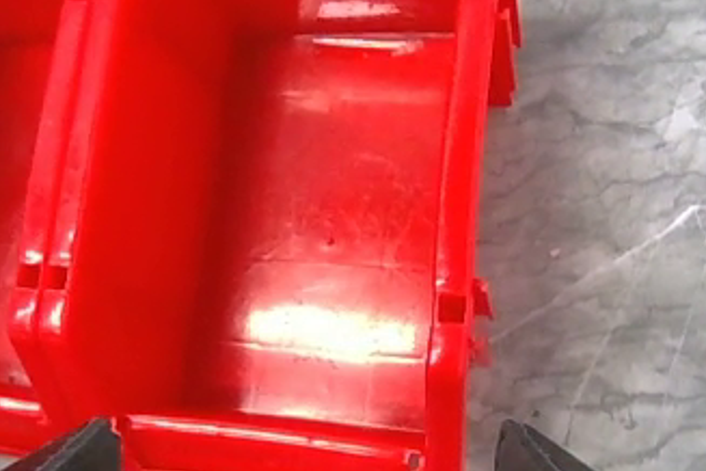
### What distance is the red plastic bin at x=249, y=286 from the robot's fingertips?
Distance is 6.5 in.

